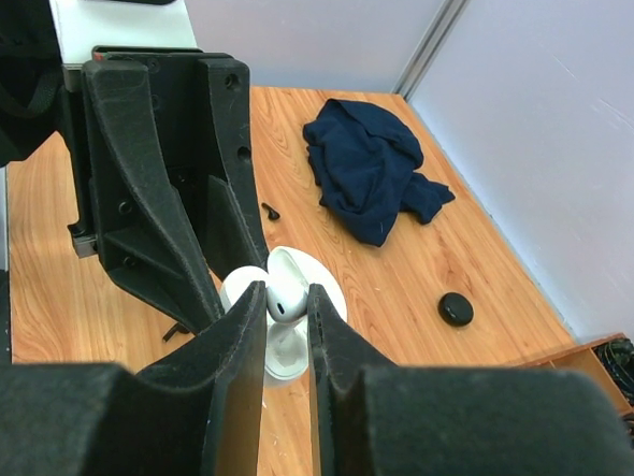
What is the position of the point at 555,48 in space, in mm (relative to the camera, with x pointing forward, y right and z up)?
(647, 366, 291)

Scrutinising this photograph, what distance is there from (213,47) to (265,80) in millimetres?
120

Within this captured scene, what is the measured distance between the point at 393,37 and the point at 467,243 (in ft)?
1.391

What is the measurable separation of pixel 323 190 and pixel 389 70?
1.366ft

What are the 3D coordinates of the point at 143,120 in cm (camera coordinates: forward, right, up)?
(16.0, -6.8, 4.6)

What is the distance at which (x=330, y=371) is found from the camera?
0.075 metres

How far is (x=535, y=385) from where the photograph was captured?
1.33 inches

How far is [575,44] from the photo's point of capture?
62.0 centimetres

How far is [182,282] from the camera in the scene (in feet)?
0.569

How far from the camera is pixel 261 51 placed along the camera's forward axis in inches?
28.32

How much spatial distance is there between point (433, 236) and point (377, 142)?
6.83 inches

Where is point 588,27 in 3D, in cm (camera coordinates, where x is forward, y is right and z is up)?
(60.3, 38.9, 30.2)

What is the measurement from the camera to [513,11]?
0.695 m

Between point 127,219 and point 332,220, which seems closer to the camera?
point 127,219

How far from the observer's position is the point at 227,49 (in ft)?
2.270

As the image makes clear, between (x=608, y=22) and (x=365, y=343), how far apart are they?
27.63 inches

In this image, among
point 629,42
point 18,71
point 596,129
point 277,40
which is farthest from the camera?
point 277,40

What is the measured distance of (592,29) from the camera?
0.598m

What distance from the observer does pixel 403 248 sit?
2.054ft

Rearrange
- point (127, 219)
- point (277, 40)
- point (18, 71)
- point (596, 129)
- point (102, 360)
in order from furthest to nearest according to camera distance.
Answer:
point (277, 40), point (596, 129), point (102, 360), point (18, 71), point (127, 219)

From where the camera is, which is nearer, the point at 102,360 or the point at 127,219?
the point at 127,219

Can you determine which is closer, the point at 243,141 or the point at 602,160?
the point at 243,141

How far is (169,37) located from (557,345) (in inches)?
25.86
